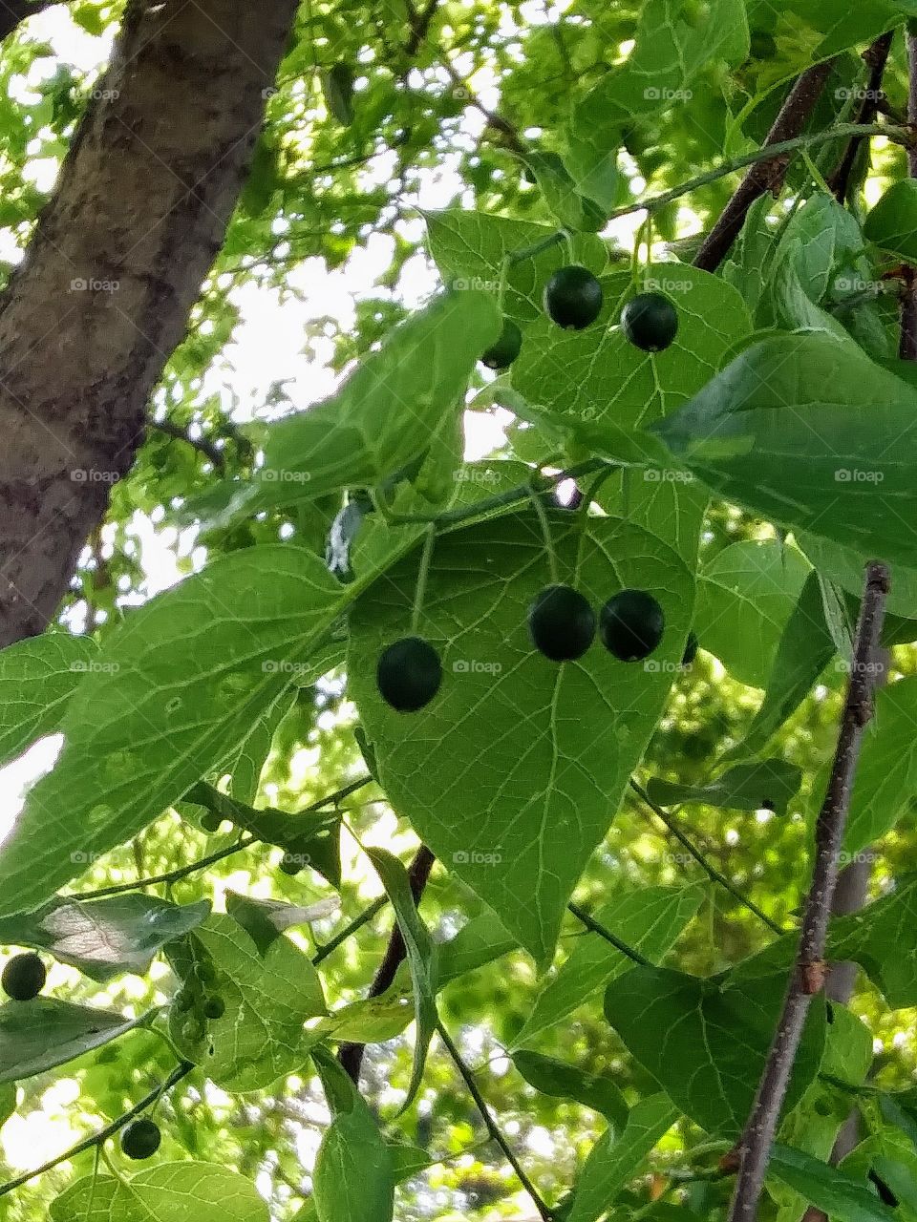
* **the round unripe fruit seen at column 409, row 673 camera depth:** 22.9 cm
* **far object the tree branch seen at column 389, row 957 vs the green leaf seen at column 516, row 709:** the tree branch
* **closest between the spot at pixel column 186, row 660 and the spot at pixel column 235, row 1048:** the spot at pixel column 186, row 660
* **nearer of the spot at pixel column 916, row 948 and the spot at pixel column 719, row 7:** the spot at pixel column 719, row 7
* **3D dist the green leaf seen at column 516, row 709 to the spot at pixel column 916, row 948:** 9.5 cm
